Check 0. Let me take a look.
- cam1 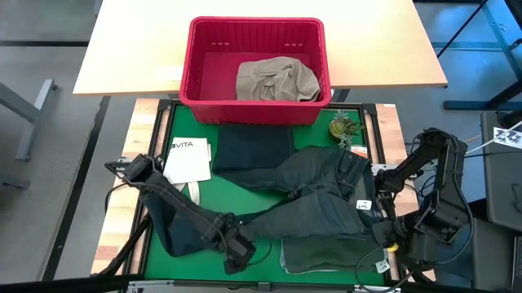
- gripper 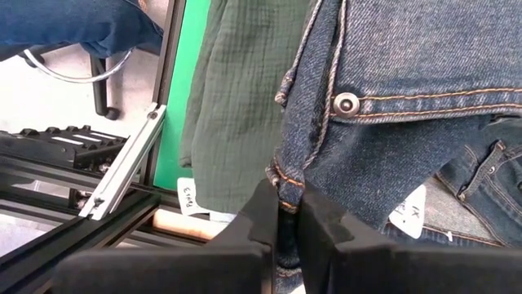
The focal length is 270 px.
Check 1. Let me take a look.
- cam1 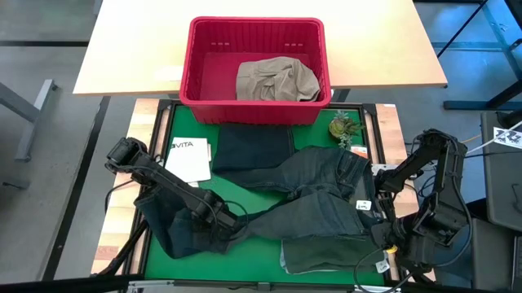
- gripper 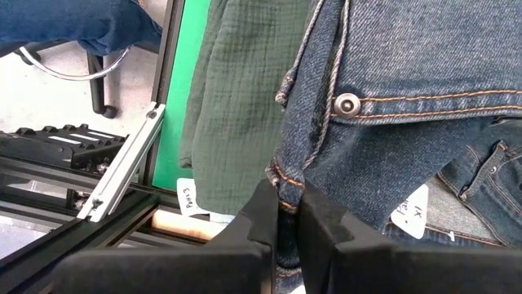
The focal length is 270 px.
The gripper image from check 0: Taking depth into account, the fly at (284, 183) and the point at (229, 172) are 15.5 cm apart.
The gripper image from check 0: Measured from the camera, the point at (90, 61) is 108.1 cm away.
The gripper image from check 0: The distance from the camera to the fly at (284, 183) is 8.9 cm.
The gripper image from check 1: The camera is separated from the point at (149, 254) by 3.3 cm.
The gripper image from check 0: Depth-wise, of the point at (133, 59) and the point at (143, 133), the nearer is the point at (143, 133).
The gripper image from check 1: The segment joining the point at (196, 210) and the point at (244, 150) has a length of 11.4 cm.
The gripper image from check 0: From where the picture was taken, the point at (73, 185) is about 33.2 cm away.
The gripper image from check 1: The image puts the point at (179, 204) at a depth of 30.8 cm.
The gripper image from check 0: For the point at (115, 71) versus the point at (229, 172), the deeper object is the point at (115, 71).
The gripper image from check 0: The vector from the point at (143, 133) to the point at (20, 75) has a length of 130.3 cm.
